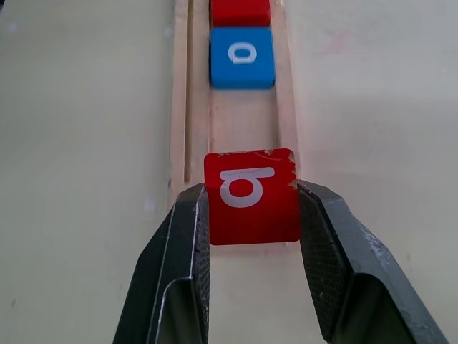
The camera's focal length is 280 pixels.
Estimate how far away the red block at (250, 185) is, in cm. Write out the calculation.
Physical span ~ 3.1 cm
Edge pixels: (248, 151), (254, 242)
Span in pixels = sqrt((254 - 248)**2 + (242 - 151)**2) = 91 px
Depth = focal length * physical span / span in pixels = 280 * 3.1 / 91 = 9.5 cm
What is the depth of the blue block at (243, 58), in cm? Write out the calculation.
Physical span ~ 3.1 cm
Edge pixels: (210, 58), (273, 58)
Span in pixels = 273 - 210 = 63 px
Depth = focal length * physical span / span in pixels = 280 * 3.1 / 63 = 13.8 cm
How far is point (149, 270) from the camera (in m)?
0.06
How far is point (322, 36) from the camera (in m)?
0.15
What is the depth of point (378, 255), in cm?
6.1
